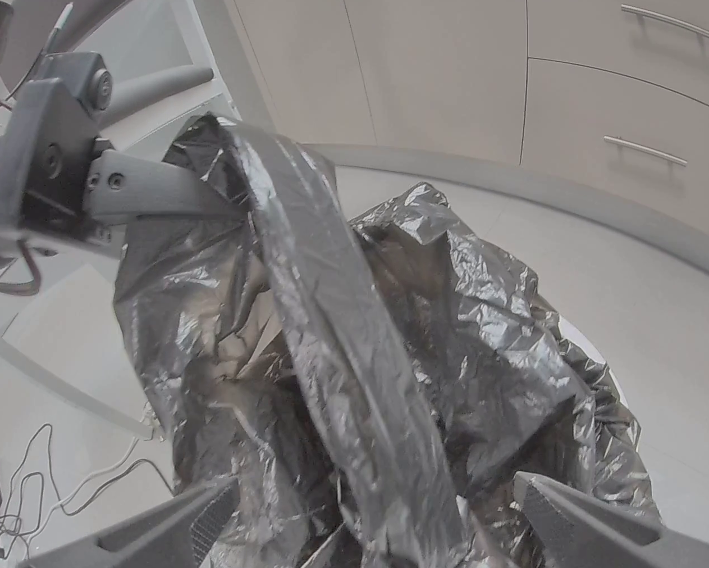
**Question:** How far apart are the point at <528, 198> and the point at <567, 282> in real space, point to point? Roughly is fine.
**Answer:** The distance is about 28 cm.

**Question:** Tell me which of the point at <318, 87> and the point at <614, 172> sits nearer to the lens.
**Answer:** The point at <614, 172> is closer to the camera.

**Question:** From where this photo was taken, how far away is the point at <446, 175>? Roughly is fine.
**Answer:** Around 76 cm.

**Question:** Give me the depth of the point at <528, 198>. Roughly is fine.
**Answer:** Around 64 cm.

